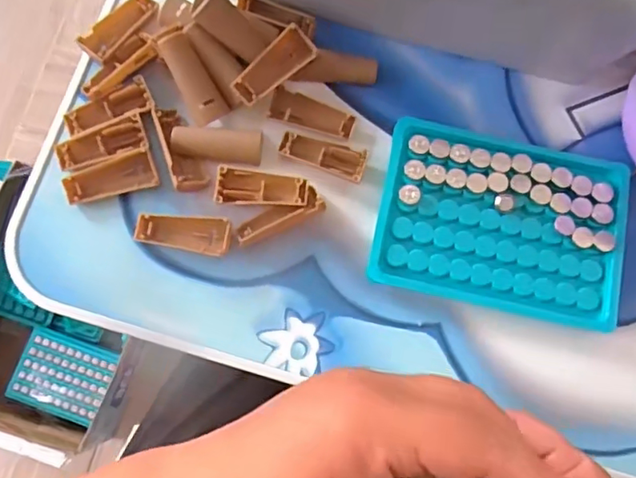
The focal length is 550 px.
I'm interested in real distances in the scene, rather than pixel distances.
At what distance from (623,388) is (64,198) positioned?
0.318m

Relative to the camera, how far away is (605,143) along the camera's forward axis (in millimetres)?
320

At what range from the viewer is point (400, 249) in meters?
0.297

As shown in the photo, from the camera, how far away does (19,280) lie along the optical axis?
295 mm

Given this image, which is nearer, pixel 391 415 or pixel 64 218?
pixel 391 415

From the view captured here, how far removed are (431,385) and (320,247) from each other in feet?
0.401

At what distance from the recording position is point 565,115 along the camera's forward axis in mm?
330

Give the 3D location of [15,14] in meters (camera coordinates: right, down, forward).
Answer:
(-0.535, -0.396, 0.980)

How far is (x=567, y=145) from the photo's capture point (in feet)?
1.072

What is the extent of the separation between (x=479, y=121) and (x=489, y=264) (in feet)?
0.294

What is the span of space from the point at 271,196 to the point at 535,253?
14.7 centimetres

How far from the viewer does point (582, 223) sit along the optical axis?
0.302 metres

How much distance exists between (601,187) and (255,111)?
0.645 feet

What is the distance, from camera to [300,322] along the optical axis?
11.69 inches

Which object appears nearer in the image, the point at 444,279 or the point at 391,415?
the point at 391,415

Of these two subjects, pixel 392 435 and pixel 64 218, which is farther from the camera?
pixel 64 218

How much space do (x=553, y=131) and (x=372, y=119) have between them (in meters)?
0.108

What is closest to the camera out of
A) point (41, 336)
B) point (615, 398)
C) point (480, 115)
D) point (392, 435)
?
point (392, 435)

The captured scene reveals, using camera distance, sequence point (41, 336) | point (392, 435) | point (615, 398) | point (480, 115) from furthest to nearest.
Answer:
point (41, 336), point (480, 115), point (615, 398), point (392, 435)

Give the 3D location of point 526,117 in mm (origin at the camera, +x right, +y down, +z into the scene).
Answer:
(124, -72, 330)

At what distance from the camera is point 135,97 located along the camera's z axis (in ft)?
1.033

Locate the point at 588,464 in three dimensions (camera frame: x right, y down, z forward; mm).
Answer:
(117, 98, 240)

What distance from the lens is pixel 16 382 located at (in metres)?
0.707
